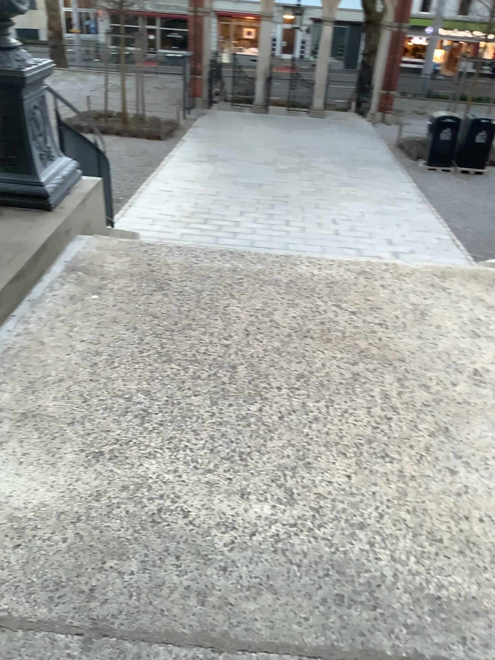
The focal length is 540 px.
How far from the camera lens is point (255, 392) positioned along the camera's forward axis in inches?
87.0

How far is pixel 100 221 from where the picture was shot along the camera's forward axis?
3.88 metres

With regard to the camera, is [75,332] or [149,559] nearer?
[149,559]

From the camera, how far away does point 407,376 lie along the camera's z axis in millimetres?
2369

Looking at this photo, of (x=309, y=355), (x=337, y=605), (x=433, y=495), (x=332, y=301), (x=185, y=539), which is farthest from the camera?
(x=332, y=301)

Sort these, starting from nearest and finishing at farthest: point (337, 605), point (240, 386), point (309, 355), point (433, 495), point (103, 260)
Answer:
point (337, 605) → point (433, 495) → point (240, 386) → point (309, 355) → point (103, 260)

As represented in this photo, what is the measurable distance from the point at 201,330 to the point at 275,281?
0.70 meters

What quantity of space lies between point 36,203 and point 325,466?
7.89 feet

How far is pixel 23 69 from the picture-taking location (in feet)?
10.2

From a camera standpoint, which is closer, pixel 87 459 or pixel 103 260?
pixel 87 459

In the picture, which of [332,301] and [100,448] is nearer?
[100,448]

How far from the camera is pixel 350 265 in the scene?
335 cm

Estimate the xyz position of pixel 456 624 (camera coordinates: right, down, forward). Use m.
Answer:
(0.55, 0.79, 1.43)

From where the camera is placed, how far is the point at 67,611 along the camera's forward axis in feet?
4.58

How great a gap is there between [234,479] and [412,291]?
5.74ft

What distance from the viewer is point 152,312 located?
8.87 ft

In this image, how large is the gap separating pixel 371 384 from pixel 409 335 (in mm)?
489

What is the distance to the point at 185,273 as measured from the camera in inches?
122

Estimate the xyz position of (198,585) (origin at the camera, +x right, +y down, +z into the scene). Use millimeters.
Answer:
(-130, 713, 1478)

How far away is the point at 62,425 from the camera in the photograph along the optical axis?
6.48ft

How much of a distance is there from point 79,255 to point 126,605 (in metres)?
2.26

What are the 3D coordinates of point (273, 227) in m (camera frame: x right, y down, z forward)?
(0.20, -0.72, 4.07)

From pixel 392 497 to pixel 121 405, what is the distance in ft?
3.41
